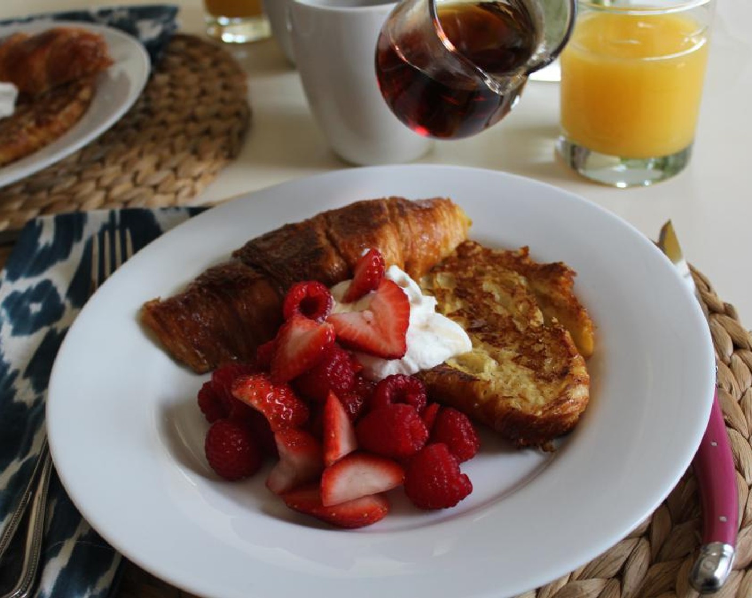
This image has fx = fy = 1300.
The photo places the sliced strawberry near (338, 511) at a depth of 19.0 in.
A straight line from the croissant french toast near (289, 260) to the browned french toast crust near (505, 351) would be 4.2 in long.
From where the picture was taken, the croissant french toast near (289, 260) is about 23.0 in away.
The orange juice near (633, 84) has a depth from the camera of 25.7 in.
